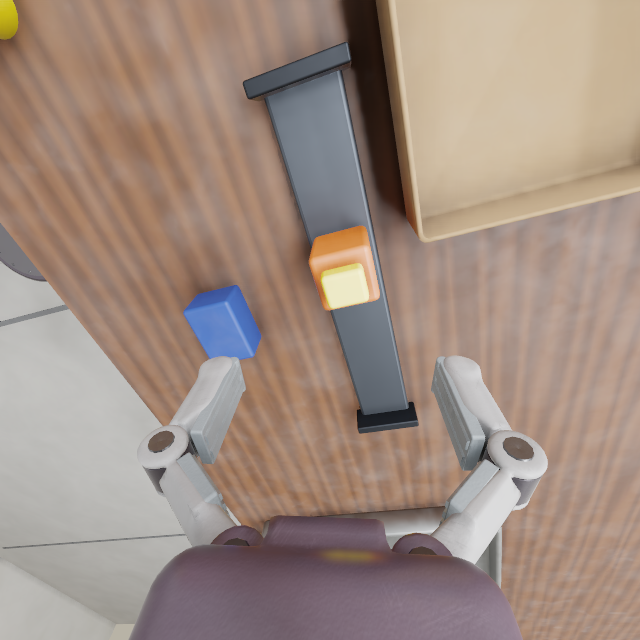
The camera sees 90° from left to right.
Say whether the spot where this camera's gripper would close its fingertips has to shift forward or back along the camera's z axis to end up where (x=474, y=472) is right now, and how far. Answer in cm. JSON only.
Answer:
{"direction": "back", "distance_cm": 4.4}

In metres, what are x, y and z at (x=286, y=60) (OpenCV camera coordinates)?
(-0.024, -0.189, 0.232)

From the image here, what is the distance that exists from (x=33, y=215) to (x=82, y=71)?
145 mm

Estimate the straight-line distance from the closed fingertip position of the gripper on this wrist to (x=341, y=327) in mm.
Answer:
221

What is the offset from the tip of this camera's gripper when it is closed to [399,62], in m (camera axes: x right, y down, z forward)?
(0.040, -0.169, 0.067)

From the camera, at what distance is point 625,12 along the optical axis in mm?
205

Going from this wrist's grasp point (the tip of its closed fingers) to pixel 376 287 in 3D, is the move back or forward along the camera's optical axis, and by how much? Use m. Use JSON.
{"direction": "forward", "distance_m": 0.130}

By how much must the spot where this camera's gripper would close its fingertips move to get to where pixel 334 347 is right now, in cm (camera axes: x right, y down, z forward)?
(1.1, 1.3, 25.0)

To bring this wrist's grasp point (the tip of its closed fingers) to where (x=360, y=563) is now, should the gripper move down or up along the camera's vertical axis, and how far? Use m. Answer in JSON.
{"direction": "down", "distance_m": 0.019}

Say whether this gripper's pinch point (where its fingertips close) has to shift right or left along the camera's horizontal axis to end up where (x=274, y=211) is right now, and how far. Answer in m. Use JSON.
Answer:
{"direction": "left", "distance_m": 0.047}

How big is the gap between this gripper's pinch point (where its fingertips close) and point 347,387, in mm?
291

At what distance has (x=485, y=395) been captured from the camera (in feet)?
0.310

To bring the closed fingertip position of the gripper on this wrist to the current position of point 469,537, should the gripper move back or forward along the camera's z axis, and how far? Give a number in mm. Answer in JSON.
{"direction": "back", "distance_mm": 53}

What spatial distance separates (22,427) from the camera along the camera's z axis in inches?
74.84

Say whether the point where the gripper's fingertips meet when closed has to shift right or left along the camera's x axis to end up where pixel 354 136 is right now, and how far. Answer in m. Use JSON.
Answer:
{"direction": "right", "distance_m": 0.021}

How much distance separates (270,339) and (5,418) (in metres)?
2.394

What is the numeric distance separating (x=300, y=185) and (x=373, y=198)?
0.065 metres

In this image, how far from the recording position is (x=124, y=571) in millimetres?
3000

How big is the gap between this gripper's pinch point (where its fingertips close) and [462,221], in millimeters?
192

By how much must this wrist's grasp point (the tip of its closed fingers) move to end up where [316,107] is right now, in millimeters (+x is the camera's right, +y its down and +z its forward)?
(-8, -176, 117)
